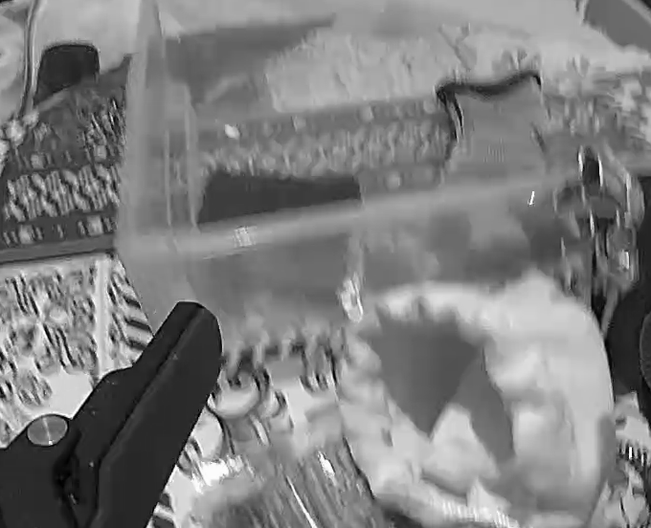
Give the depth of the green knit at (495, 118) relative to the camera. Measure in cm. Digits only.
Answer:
27.5
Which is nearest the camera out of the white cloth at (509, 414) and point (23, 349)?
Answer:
white cloth at (509, 414)
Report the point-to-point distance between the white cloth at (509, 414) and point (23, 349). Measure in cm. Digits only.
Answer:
19.1
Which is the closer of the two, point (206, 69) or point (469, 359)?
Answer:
point (469, 359)
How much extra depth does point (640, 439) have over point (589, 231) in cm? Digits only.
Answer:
3.3
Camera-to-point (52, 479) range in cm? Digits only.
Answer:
7.1
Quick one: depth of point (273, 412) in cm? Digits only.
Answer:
21.1
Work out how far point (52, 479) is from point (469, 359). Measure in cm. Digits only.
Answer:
11.3
